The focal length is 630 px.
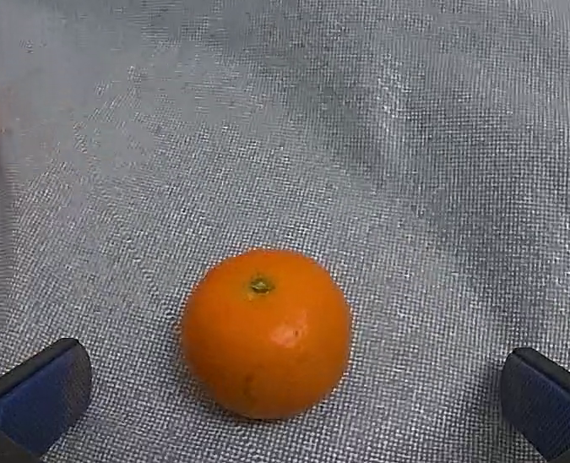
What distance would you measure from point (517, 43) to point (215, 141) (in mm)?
104

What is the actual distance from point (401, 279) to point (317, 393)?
0.04 m

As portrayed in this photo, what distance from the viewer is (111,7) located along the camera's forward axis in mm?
219

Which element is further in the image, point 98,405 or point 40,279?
point 40,279

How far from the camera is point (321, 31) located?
199mm

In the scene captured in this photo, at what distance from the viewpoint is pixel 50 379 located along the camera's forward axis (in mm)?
110

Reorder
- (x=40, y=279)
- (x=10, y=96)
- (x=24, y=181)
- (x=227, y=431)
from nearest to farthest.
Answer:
(x=227, y=431) < (x=40, y=279) < (x=24, y=181) < (x=10, y=96)

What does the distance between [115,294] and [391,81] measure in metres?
0.10

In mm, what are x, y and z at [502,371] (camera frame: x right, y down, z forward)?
(47, 31, 130)

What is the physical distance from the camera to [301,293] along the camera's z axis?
12.6cm

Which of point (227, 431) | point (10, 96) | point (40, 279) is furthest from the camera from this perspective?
point (10, 96)

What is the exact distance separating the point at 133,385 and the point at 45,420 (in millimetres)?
31

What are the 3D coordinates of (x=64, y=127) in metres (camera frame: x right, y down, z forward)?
(-0.068, -0.032, 0.186)

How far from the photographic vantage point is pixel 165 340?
14.3 centimetres

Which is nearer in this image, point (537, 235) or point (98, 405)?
point (98, 405)

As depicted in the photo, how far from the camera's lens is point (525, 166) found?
0.17 m

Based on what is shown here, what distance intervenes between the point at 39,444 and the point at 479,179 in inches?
4.96

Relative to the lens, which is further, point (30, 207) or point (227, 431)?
point (30, 207)

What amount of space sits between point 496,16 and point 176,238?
0.13m

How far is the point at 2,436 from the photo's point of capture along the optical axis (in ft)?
0.25

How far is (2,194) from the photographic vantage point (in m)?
0.17

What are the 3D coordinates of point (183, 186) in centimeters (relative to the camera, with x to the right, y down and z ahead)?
(-2.8, -1.2, 17.0)

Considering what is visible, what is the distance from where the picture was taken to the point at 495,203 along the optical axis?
160mm
